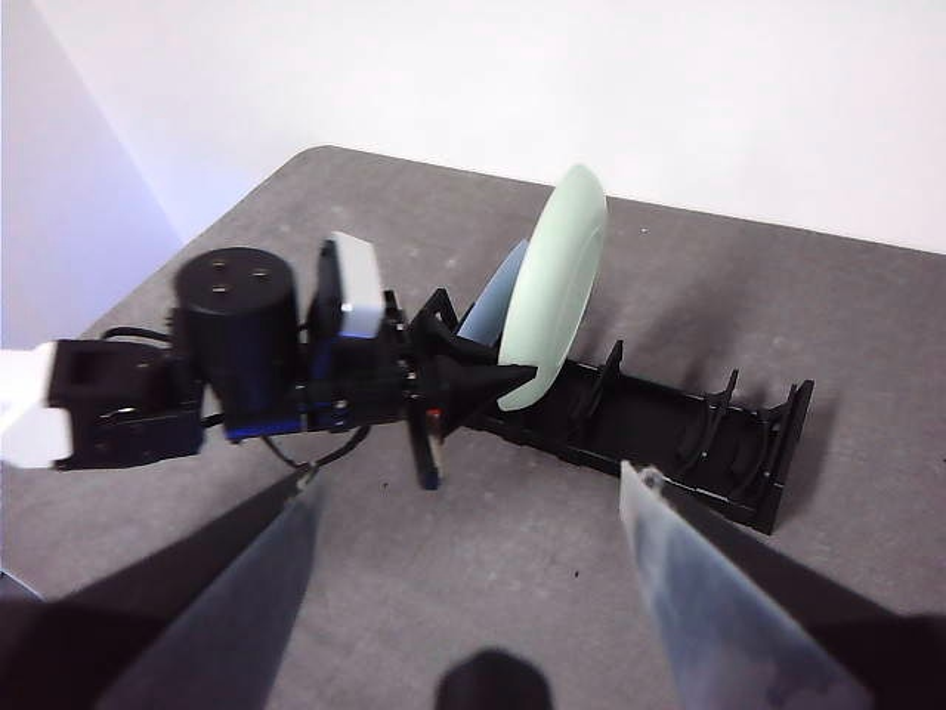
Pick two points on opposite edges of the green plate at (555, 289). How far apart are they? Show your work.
True size ≈ 19.9 cm
Edge pixels: (512, 410), (592, 171)
Size in the image = √((592 - 512)² + (410 - 171)²) = 252 px
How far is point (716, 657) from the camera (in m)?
0.097
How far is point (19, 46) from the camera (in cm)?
120.1
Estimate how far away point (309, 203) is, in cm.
105.9
